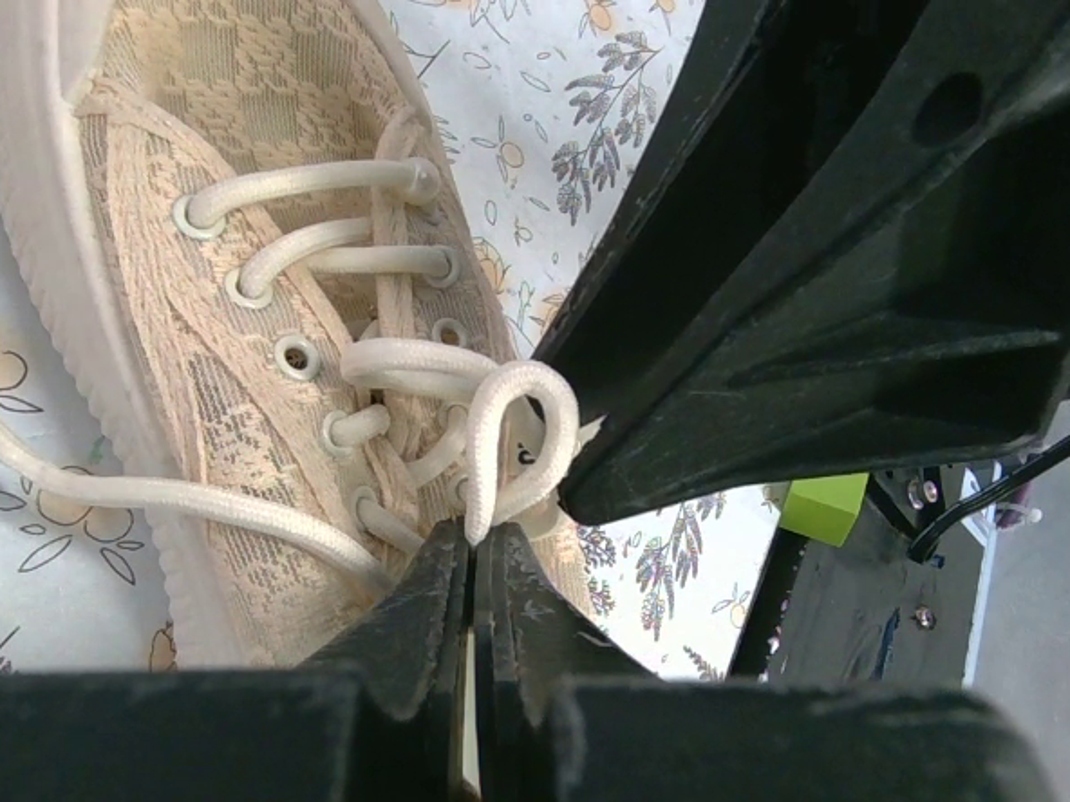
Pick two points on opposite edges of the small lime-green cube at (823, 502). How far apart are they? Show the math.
Real span: about 2.6 cm
Endpoints: (788, 492), (859, 512)
Span in the image = sqrt((859 - 788)^2 + (512 - 492)^2) = 74 px
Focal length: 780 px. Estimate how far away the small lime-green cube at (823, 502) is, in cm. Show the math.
Distance from the camera = focal length * real span / span in the image = 780 * 2.6 / 74 = 27.4 cm
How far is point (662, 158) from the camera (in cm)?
12.9
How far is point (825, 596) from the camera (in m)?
0.306
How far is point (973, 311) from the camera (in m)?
0.119
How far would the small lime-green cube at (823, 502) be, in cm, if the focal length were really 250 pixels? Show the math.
Distance from the camera = focal length * real span / span in the image = 250 * 2.6 / 74 = 8.8 cm
